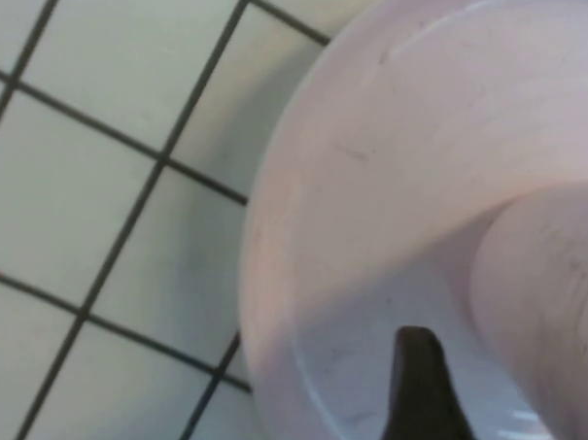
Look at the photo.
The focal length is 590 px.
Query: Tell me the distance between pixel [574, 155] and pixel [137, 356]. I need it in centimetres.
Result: Approx. 15.5 centimetres.
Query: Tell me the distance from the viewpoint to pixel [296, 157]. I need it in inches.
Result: Approx. 7.1 inches.
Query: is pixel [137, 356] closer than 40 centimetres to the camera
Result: Yep.
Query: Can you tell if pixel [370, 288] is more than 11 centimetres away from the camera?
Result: Yep.
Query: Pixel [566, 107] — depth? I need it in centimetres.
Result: Approx. 18.1 centimetres.
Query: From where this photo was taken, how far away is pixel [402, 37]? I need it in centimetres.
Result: Approx. 17.5 centimetres.
